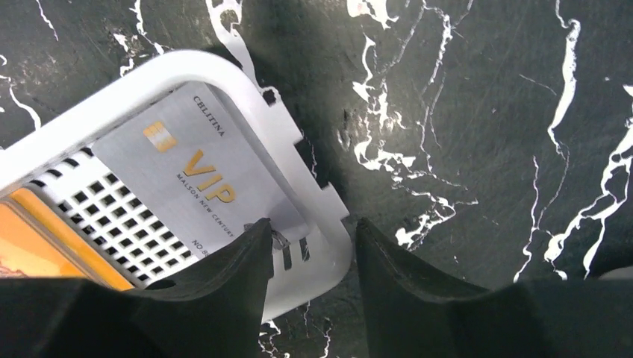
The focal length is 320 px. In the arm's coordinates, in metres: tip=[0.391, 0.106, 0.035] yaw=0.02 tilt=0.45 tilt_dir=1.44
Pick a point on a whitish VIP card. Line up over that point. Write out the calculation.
Whitish VIP card: pixel (181, 156)
Going straight down, the gripper lands at: (312, 222)
Gap right in the picture: about -0.053 m
Gap up in the picture: about 0.035 m
Picture right, in the arm's axes = (cos(yaw), sin(yaw)) = (cos(0.02), sin(0.02)) = (1.000, 0.020)
Picture up, in the arm's axes = (-sin(yaw), cos(yaw)) = (-0.020, 1.000)
Move = gap right * picture right + gap up * picture up = -0.053 * (1.000, 0.020) + 0.035 * (-0.020, 1.000) = (-0.054, 0.034) m
New position = tip + move = (0.391, 0.106) + (-0.054, 0.034) = (0.337, 0.140) m
Length of the move = sqrt((-0.054)^2 + 0.034^2) = 0.064 m
Lined up to begin with (within 0.02 m)? 0.064 >= 0.02, so no
